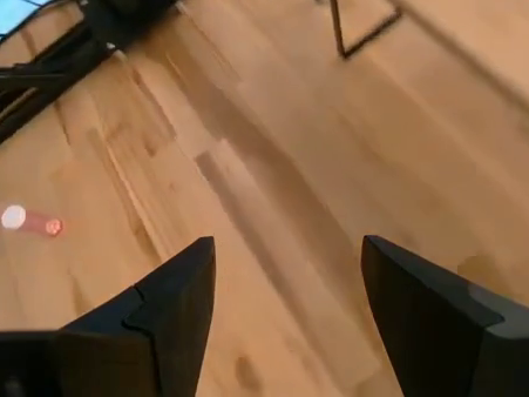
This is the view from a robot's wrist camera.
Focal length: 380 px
The approach depth from the fingertips to the white cap located at (14, 214) is about 10.8 in.
The left/right displacement of the white cap located at (14, 214) relative to the tool tip is 10.8 in to the left.
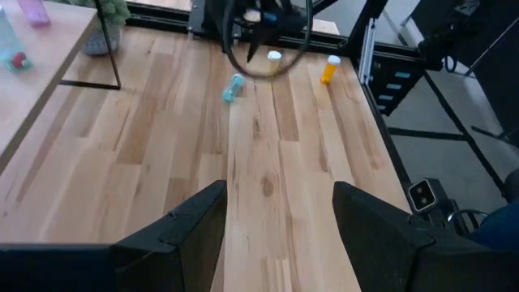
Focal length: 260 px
The approach depth from the fingertips to the pink bottle is about 10.5 in.
The left/right displacement of the pink bottle relative to the tool tip is 11.7 in to the left.
